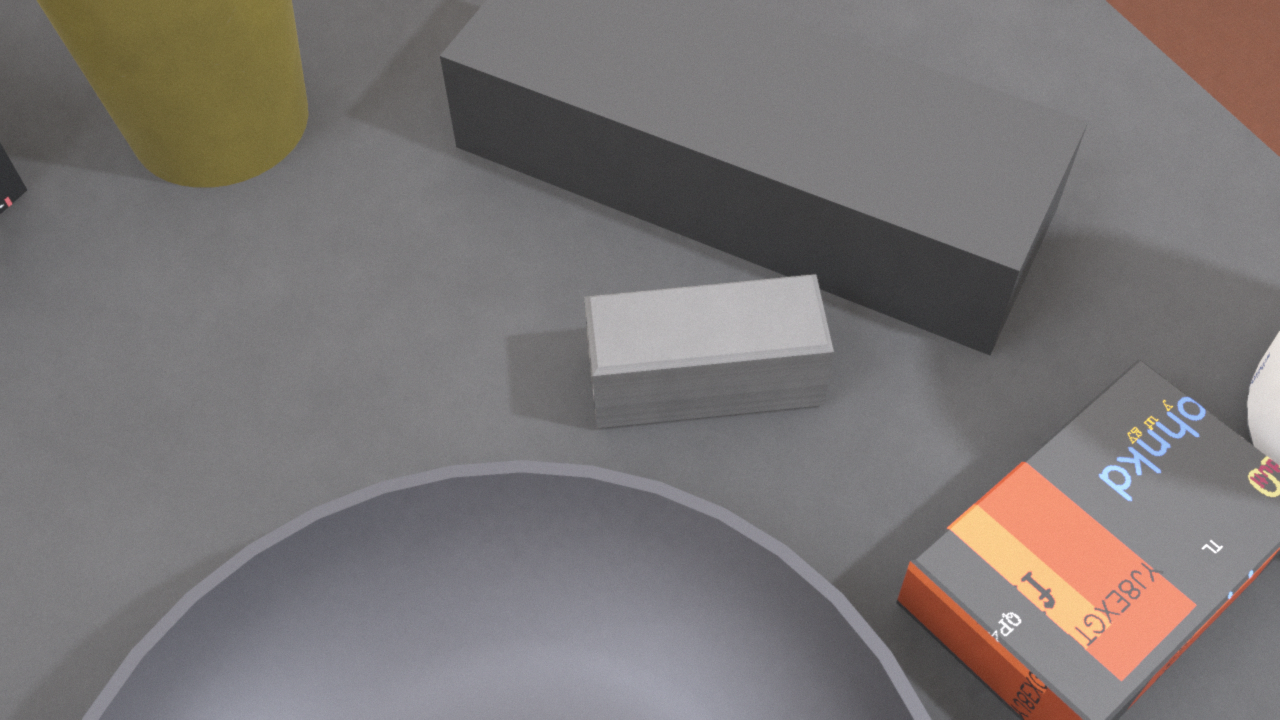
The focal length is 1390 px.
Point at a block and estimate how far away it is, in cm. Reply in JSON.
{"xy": [773, 147], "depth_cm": 34.7}
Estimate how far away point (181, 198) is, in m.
0.387
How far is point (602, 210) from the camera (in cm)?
38.2
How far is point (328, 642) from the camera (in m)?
0.297
